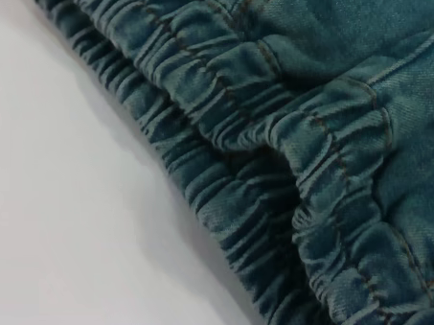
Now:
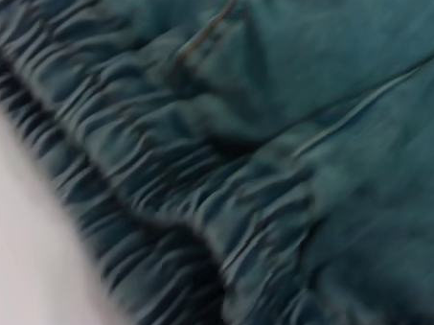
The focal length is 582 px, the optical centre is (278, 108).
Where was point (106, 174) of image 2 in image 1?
[185, 111]
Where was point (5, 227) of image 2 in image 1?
[95, 169]
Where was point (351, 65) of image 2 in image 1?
out of view
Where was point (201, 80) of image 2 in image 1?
[267, 21]
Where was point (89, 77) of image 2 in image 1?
[161, 25]
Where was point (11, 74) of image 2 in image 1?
[89, 28]
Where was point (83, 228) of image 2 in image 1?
[169, 163]
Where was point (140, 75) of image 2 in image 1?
[209, 20]
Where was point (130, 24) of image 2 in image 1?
out of view
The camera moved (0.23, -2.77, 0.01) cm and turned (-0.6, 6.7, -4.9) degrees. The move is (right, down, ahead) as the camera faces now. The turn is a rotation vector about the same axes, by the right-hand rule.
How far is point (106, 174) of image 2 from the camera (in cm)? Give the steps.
Match in image 1: (185, 111)
Lens distortion: small
Corrected for the turn = (185, 111) rotated by (0.6, -6.7, 4.9) degrees = (114, 94)
Disparity in y = 94 - 174 = -80 px
Pixels from centre = 94 - 108 = -14 px
Depth = (focal length · move down - pixels from centre · move ahead) / disparity = (582 · (-2.77) - (-14) · 0.01) / (-80) = (-1612.14 - (-0.14)) / (-80) = -1612 / (-80) = 20.1 cm
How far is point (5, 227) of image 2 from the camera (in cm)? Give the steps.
Match in image 1: (95, 169)
Lens distortion: small
Corrected for the turn = (95, 169) rotated by (0.6, -6.7, 4.9) degrees = (13, 146)
Disparity in y = 146 - 227 = -81 px
Pixels from centre = 146 - 108 = 38 px
Depth = (focal length · move down - pixels from centre · move ahead) / disparity = (582 · (-2.77) - 38 · 0.01) / (-81) = (-1612.14 - 0.38) / (-81) = -1612.52 / (-81) = 19.9 cm
